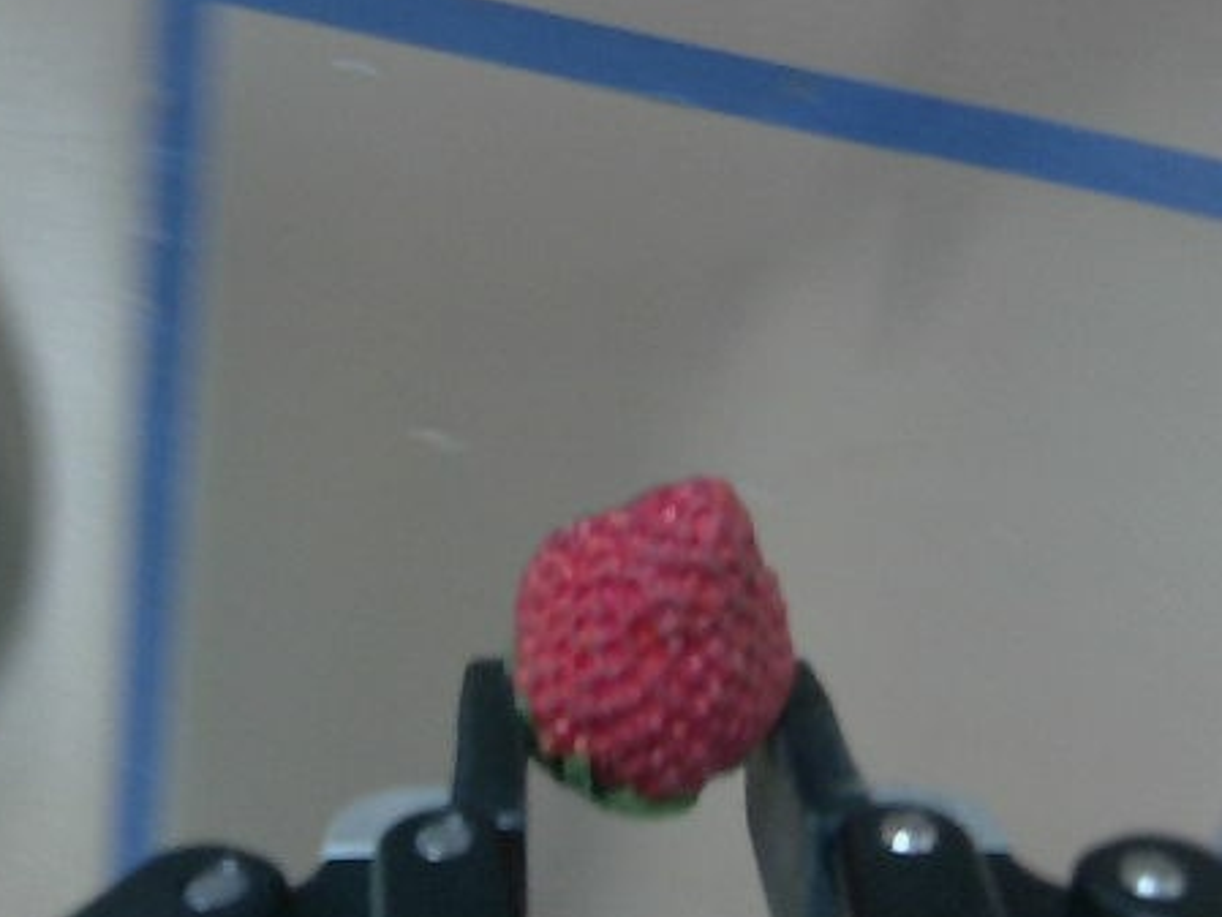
check: width of the red strawberry < 0.07 metres?
A. No B. Yes

B. Yes

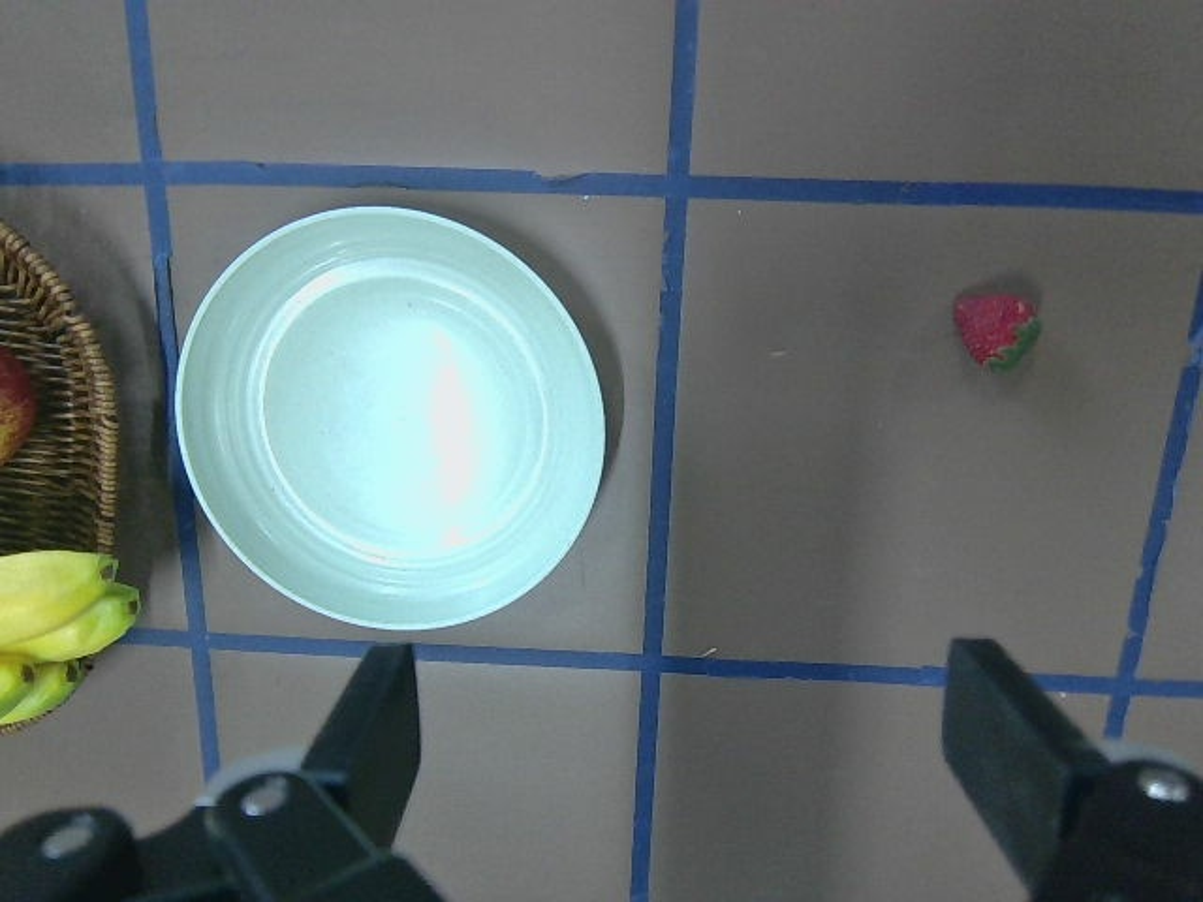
check: width of the pale mint plate < 0.08 metres?
A. No B. Yes

A. No

